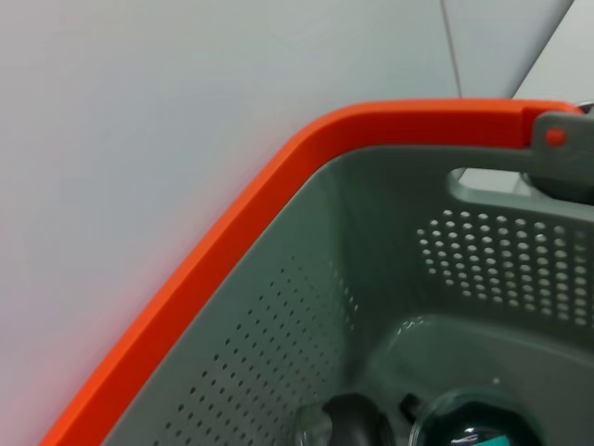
Where along the depth axis is the spot at x=367, y=149, counting from the camera? 31.2 centimetres
How much greater is the camera distance to the spot at x=422, y=181 than to the spot at x=72, y=375? 5.2 centimetres
Checking: how far is the spot at x=322, y=183 from my camera right now? 31.6 centimetres
Looking at this photo, what's the depth of the spot at x=290, y=181? 30.4 centimetres
